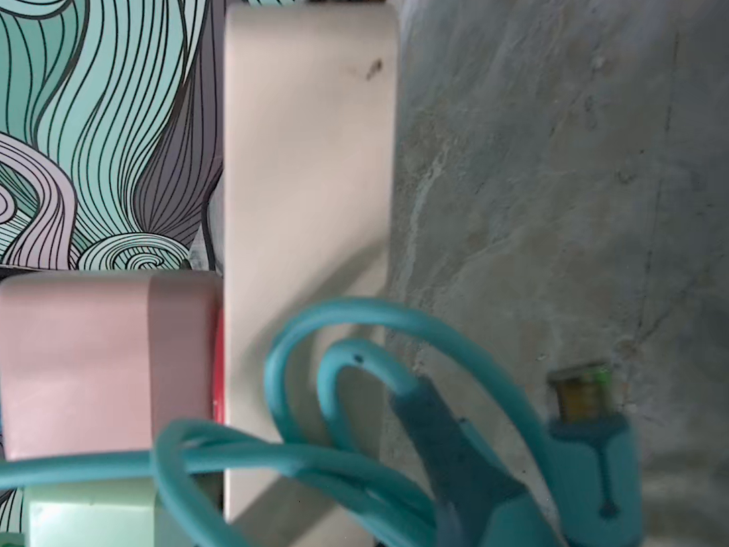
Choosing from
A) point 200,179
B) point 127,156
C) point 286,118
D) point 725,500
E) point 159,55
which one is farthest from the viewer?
point 200,179

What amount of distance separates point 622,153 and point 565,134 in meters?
0.018

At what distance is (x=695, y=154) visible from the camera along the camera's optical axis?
121 millimetres

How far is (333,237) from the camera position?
0.078 meters

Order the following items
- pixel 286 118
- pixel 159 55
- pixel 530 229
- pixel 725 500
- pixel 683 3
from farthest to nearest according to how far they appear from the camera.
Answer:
pixel 159 55
pixel 530 229
pixel 683 3
pixel 725 500
pixel 286 118

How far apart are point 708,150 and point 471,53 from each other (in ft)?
0.292

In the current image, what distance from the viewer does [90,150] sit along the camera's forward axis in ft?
1.472

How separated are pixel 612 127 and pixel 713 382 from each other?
6.5 cm

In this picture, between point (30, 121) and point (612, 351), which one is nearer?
point (612, 351)

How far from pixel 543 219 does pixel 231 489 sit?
4.60 inches

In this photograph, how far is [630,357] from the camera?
126mm

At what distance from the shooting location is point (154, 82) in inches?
15.99

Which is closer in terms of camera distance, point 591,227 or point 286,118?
point 286,118

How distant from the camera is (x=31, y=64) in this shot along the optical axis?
0.363 metres

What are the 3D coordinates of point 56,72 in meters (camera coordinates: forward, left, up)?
(0.373, 0.274, 0.166)

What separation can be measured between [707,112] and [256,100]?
4.18 inches

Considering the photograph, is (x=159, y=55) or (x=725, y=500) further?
(x=159, y=55)

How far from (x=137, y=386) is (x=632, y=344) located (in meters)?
0.122

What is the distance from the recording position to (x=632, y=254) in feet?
0.422

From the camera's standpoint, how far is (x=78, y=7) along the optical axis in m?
0.338

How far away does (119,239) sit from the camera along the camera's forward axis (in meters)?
0.580

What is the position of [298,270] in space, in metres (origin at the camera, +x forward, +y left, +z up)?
(0.079, 0.012, 0.000)

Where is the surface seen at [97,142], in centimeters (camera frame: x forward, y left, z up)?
(44.3, 28.0, 12.8)
